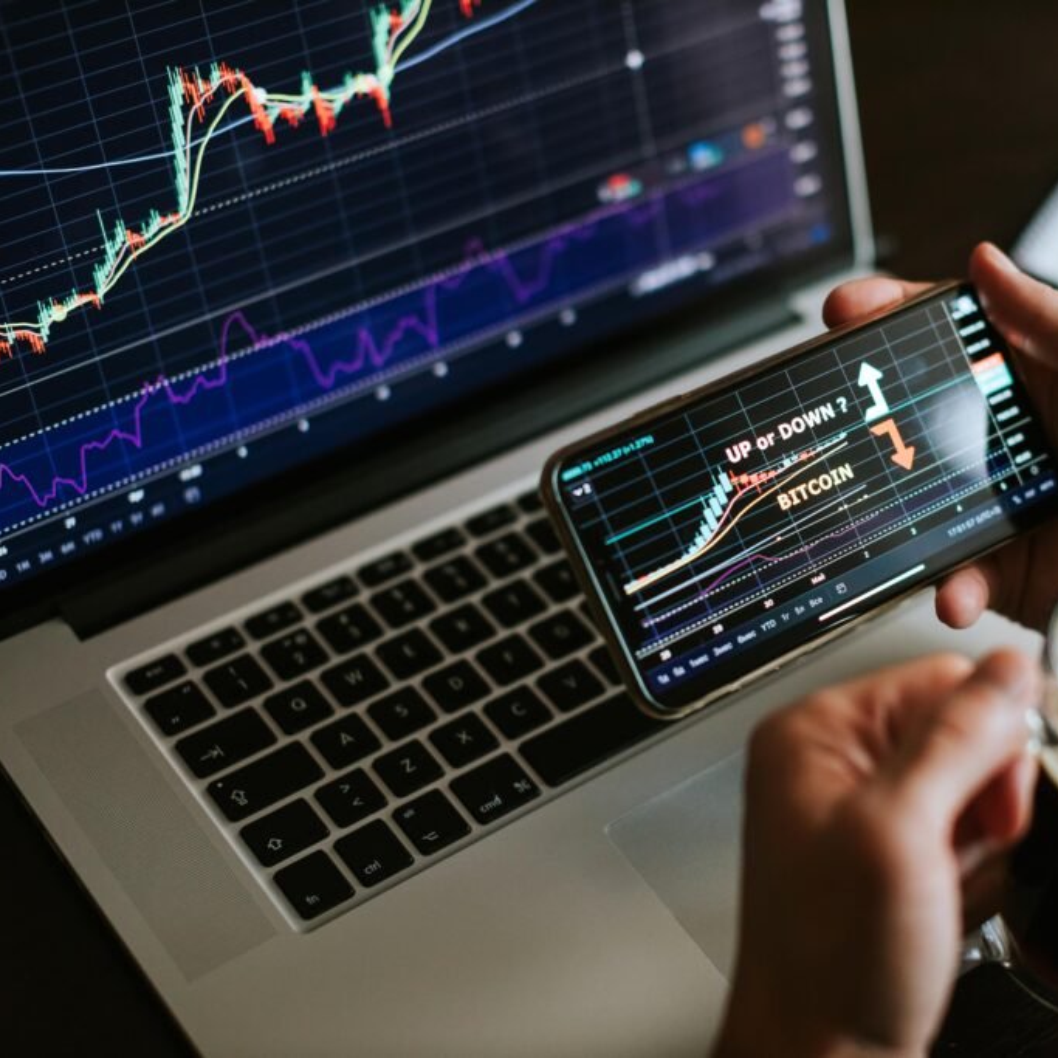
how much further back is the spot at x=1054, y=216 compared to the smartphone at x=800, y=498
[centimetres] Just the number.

19.9

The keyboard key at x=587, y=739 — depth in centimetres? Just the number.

71.1

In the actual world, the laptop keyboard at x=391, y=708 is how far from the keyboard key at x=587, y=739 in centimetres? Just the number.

6.3

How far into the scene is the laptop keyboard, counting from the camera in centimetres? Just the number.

70.9

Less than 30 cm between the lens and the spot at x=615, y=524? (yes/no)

no

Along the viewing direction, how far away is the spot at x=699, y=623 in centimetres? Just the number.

69.3

